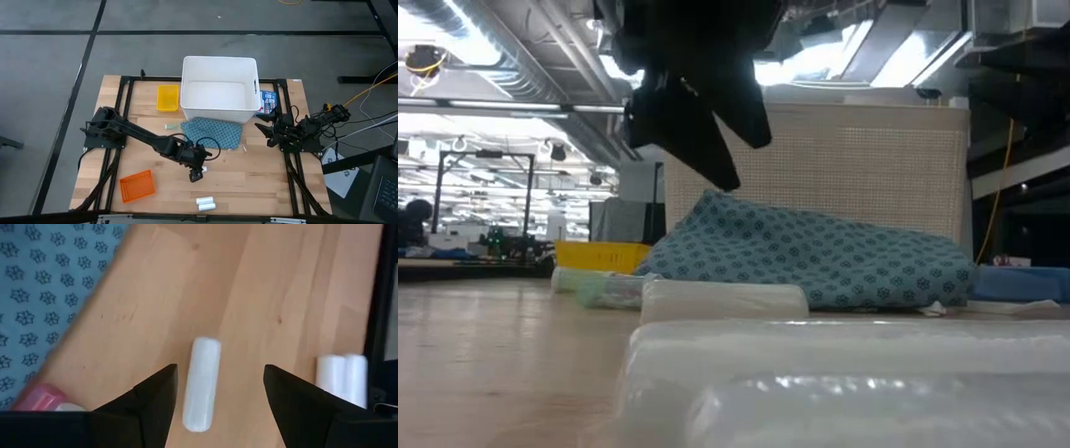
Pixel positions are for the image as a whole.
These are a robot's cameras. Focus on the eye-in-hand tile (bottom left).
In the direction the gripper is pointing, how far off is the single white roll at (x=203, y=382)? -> 65 mm.
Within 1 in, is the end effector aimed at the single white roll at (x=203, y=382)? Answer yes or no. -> No.
